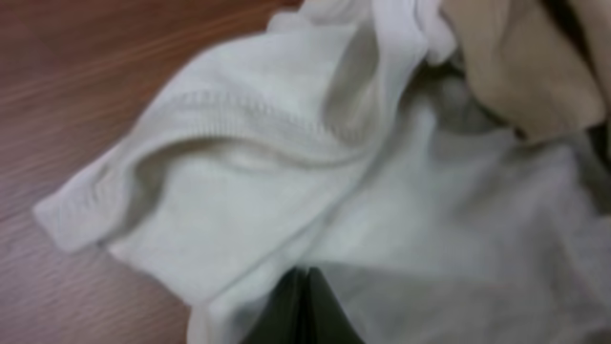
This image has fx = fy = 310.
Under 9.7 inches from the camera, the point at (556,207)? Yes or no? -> yes
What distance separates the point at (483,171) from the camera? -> 4.0 inches
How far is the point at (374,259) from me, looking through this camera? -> 3.9 inches
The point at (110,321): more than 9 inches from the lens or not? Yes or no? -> no
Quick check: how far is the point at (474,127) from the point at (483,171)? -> 0.6 inches
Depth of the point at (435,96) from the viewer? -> 3.8 inches
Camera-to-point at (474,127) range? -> 3.8 inches
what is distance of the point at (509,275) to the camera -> 4.0 inches
